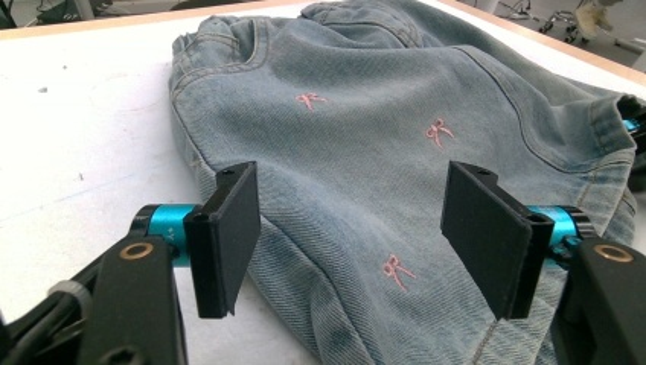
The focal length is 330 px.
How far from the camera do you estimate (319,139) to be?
0.616 feet

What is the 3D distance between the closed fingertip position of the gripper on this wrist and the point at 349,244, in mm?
36

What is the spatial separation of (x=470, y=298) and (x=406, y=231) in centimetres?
4.2

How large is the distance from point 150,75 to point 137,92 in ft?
0.08

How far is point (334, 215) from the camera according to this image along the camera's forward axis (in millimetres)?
149

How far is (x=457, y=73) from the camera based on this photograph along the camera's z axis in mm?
225

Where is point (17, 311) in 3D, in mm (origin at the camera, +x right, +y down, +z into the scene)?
(-114, 48, 123)

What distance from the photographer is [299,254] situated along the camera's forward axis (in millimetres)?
125

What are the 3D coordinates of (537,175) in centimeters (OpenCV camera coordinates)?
(13.9, -0.4, 21.4)

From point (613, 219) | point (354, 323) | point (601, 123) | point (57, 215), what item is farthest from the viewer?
point (601, 123)

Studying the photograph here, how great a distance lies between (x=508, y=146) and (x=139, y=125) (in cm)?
24.3

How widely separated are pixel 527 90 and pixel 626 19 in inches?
144.33

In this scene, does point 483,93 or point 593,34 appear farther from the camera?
point 593,34

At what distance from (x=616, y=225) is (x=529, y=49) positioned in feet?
1.00

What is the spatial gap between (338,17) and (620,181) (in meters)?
0.22

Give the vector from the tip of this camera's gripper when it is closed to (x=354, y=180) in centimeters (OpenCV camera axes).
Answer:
(0.8, -0.9, 7.1)

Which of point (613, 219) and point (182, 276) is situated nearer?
point (182, 276)

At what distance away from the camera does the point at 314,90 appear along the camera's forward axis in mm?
206

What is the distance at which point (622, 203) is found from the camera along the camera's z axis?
195 mm

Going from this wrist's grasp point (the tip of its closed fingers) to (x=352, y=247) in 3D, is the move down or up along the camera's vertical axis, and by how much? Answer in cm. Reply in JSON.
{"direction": "down", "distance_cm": 2.1}

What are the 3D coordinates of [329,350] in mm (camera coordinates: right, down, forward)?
(2, 63, 123)

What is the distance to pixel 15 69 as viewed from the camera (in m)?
0.24

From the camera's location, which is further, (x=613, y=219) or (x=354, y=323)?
(x=613, y=219)

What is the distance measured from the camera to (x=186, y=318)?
0.432 ft

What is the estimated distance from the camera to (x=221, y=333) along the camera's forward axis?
13.0 centimetres

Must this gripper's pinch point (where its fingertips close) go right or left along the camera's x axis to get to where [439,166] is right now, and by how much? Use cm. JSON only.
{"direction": "right", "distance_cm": 6.1}

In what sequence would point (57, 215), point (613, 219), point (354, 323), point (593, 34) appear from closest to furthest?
point (354, 323), point (57, 215), point (613, 219), point (593, 34)
